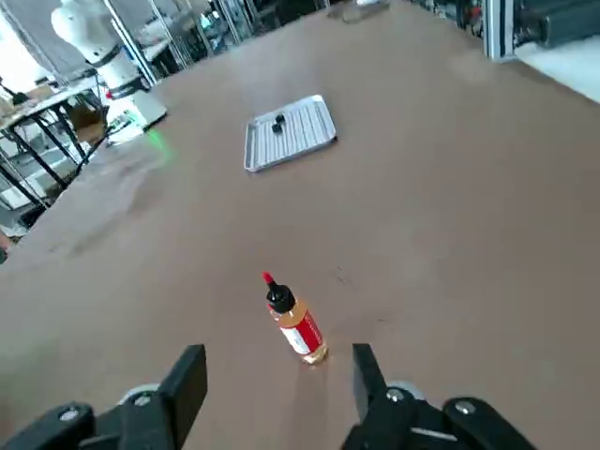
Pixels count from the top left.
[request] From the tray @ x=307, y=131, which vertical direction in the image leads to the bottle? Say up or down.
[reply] Down
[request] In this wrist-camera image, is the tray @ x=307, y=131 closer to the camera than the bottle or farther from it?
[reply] Farther
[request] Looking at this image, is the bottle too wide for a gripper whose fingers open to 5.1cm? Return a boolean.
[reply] False
